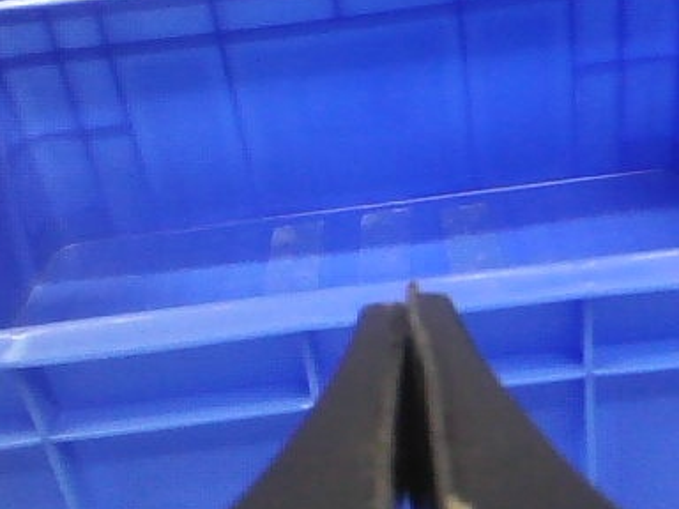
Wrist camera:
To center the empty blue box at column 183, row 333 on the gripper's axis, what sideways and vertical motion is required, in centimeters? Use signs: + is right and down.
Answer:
(-5.3, 4.9)
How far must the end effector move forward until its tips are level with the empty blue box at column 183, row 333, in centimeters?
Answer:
8.0
